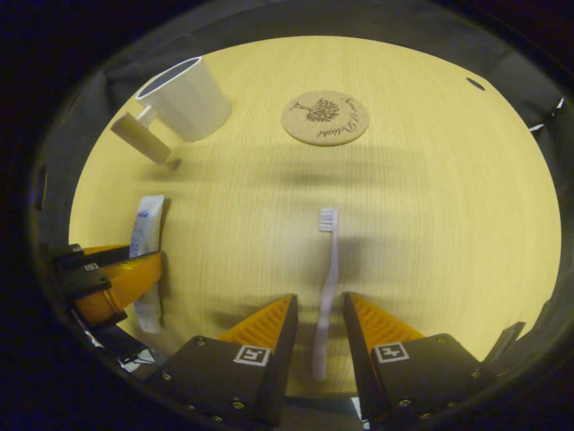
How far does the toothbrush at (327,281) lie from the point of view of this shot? 5.3 inches
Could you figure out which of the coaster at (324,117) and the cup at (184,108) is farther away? The coaster
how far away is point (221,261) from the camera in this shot 6.1 inches
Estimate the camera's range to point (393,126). 6.1 inches
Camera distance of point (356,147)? 6.2 inches
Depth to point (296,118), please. 6.8 inches
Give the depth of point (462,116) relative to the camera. 5.5 inches
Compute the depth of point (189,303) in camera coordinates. 6.0 inches
